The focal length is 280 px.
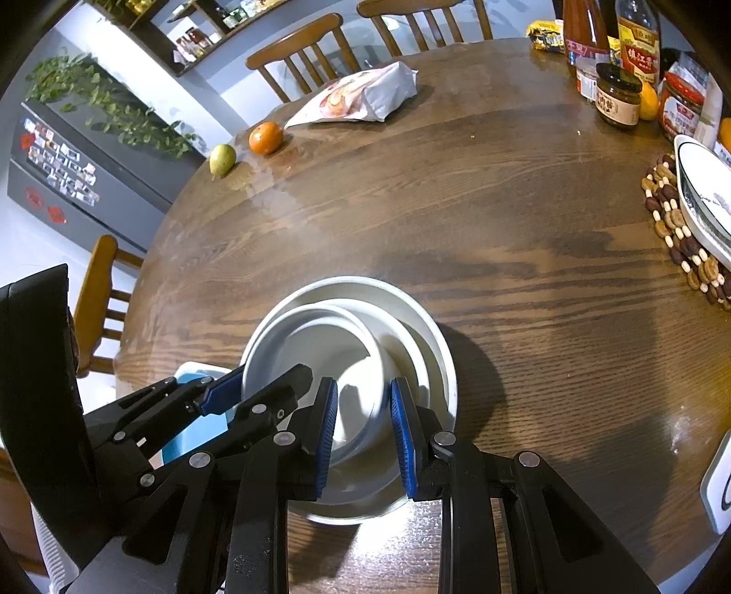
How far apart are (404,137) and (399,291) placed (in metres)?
0.240

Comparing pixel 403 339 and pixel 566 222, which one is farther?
pixel 566 222

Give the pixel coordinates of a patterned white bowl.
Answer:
(704, 196)

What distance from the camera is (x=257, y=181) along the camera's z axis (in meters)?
0.390

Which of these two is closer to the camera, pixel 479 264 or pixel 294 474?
pixel 294 474

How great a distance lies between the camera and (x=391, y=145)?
0.286 meters

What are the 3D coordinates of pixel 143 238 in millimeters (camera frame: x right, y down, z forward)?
(-1215, -407, 1166)

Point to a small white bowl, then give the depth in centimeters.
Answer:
(319, 347), 16.1 centimeters

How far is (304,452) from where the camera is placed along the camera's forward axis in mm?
74

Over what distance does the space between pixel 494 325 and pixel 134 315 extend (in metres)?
0.650

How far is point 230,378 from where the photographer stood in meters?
0.140

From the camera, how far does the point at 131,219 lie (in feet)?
3.320

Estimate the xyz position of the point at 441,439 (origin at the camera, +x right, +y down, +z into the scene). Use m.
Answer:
(0.023, 0.038, 0.076)

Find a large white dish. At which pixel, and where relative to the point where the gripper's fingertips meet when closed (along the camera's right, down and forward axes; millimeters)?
(421, 315), offset (27, -35, 8)

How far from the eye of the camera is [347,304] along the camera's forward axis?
15.3 centimetres

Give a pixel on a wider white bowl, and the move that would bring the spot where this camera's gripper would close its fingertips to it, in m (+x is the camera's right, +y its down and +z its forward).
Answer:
(406, 360), offset (0.021, -0.012, 0.013)

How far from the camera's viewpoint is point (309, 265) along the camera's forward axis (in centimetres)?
26.5

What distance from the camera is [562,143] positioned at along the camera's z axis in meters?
0.194

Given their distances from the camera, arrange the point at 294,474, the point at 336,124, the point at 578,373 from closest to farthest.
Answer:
the point at 294,474 < the point at 578,373 < the point at 336,124

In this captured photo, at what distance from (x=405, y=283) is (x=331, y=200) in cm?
14.1

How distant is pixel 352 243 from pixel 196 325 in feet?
0.763
